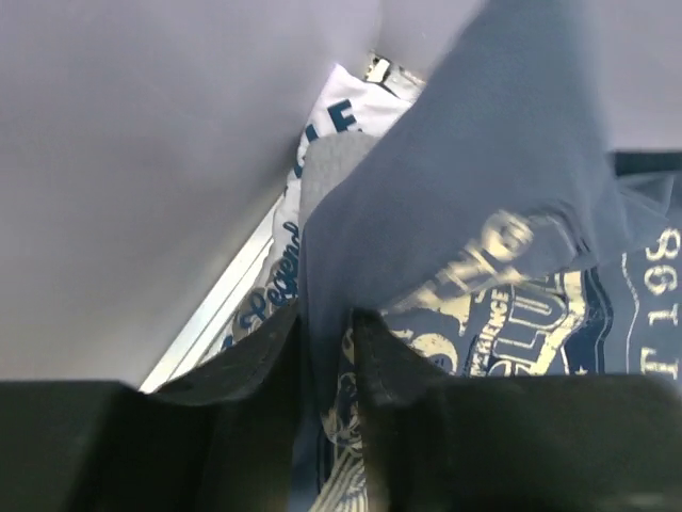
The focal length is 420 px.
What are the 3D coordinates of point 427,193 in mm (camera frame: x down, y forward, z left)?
(-24, 147, -30)

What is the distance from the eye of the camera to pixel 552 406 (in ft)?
0.107

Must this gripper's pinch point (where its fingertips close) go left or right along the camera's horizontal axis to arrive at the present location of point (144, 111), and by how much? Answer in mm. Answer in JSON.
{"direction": "left", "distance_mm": 52}

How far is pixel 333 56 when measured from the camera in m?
0.225

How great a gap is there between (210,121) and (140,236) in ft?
0.174

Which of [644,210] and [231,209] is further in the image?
[231,209]

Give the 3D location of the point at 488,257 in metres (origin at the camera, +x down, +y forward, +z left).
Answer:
(-0.002, 0.166, -0.058)

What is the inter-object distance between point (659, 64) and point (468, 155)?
10.1 cm

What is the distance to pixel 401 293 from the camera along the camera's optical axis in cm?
14.5

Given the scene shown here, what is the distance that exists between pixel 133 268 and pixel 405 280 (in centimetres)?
11.5

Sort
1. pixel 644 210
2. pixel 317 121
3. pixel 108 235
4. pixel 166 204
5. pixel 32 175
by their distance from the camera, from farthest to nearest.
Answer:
pixel 317 121, pixel 644 210, pixel 166 204, pixel 108 235, pixel 32 175

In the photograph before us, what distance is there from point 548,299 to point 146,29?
171 mm

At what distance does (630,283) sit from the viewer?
187 mm

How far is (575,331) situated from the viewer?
175mm

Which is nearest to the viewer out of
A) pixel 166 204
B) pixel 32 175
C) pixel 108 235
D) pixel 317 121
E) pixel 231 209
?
pixel 32 175

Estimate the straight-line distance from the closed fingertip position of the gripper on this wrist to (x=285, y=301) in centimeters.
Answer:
9.1

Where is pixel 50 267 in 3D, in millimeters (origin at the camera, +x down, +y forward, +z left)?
(2, 129, 91)

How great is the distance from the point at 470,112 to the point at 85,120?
11.9cm

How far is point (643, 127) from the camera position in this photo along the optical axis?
0.680ft

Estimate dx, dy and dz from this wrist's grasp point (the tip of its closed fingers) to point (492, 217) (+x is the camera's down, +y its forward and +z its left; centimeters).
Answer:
(-3.4, 1.4, -6.4)

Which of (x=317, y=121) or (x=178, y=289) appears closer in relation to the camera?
(x=178, y=289)

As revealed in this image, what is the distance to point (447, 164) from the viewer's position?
14.8 centimetres

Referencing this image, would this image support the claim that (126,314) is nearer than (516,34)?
No

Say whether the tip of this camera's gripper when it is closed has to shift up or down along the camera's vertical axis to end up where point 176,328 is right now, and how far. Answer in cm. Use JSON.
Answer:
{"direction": "down", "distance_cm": 2.7}

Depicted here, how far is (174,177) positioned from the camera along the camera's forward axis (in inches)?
6.23

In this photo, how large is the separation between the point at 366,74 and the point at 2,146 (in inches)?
9.52

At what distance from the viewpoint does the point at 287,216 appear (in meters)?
0.247
